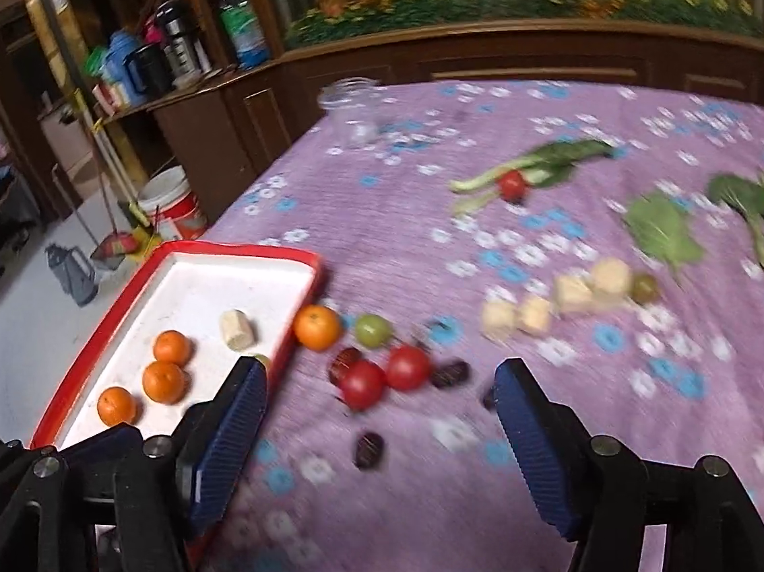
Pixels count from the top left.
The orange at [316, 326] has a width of 1.4 in.
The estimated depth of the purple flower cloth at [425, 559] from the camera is 7.3 in.
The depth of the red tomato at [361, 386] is 10.3 in.
